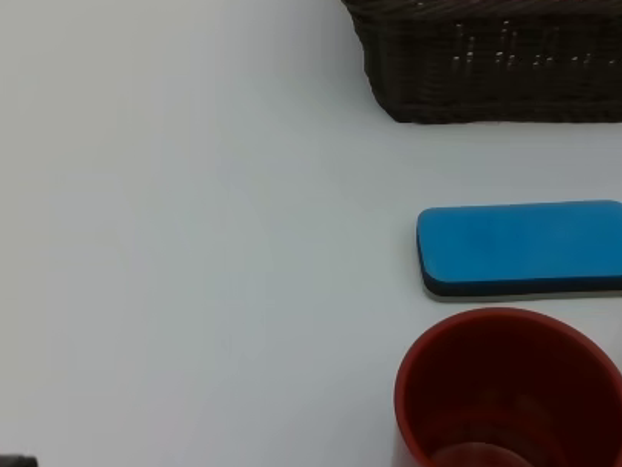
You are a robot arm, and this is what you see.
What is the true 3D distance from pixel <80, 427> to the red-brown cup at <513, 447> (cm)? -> 19.1 cm
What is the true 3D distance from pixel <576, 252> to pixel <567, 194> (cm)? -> 5.7 cm
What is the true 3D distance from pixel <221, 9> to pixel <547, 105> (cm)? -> 22.5 cm
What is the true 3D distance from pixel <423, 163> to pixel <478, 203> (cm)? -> 4.1 cm
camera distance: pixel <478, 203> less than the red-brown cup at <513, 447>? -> no
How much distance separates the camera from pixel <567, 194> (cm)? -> 51.3 cm
